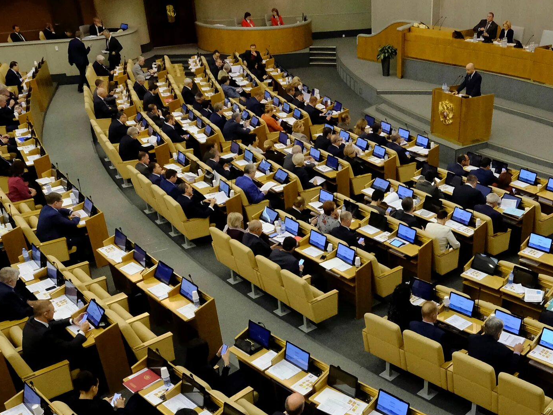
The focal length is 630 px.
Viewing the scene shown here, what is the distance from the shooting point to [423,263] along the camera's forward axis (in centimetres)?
848

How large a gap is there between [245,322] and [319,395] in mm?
2647

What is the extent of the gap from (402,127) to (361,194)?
5262mm

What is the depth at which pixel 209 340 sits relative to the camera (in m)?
7.39

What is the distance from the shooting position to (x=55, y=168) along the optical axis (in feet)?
38.8

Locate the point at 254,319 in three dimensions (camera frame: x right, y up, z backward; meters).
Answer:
(-0.28, -1.50, -8.25)

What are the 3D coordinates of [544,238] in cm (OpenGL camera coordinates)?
(362, -42, -824)

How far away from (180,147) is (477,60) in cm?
865

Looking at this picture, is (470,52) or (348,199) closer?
(348,199)

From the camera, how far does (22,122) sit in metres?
14.3

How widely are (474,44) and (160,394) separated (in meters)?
13.6

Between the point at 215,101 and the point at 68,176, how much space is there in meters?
4.16

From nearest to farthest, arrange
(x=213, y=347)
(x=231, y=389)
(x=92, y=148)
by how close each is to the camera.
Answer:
(x=231, y=389) → (x=213, y=347) → (x=92, y=148)

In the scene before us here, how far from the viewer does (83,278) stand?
26.5 feet

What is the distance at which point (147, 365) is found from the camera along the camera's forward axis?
6198 millimetres

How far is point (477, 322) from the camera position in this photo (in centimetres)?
679

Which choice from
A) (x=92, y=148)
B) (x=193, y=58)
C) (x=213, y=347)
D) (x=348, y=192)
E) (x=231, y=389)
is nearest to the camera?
(x=231, y=389)

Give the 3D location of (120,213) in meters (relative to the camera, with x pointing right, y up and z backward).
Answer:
(-2.78, -0.15, -11.65)

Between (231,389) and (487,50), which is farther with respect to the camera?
(487,50)

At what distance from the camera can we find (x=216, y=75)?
62.2ft

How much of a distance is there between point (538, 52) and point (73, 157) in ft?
36.3

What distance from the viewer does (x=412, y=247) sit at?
8530 mm

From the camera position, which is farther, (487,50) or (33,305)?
(487,50)
